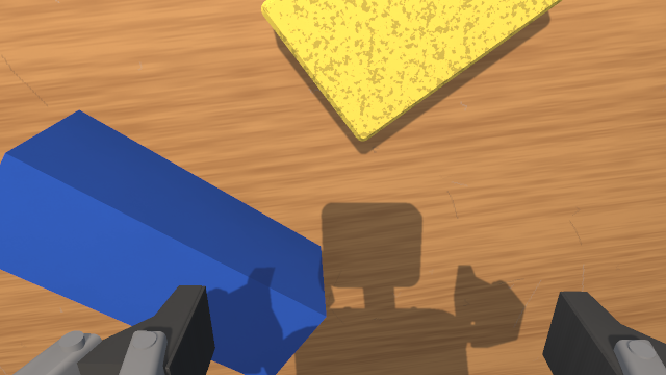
### Is the arm lined up on the point at 198,235, give or take 0.03 m?
no

### Are my fingertips within 0.075 m of the block at pixel 155,240?
no

### In its own camera frame, must the tool tip rise or drop to point straight at the point at 418,78? Use a full sentence.
To face the point at 418,78 head-on, the arm should shift in its camera frame up.

### In the approach direction, what's the distance between the fingertips and the point at 198,235? A rough figure will do. Use a full sentence.
The forward offset of the point at 198,235 from the gripper's fingertips along the gripper's pointing direction is 0.08 m.

### please estimate depth for the point at 485,257
A rough figure will do. Use a full sentence.
The point at 485,257 appears at a camera distance of 0.27 m.

### need to line the fingers up with the point at 418,78, which way, left or right? Use a full sentence.
In this image, the point at 418,78 sits on the gripper's right.

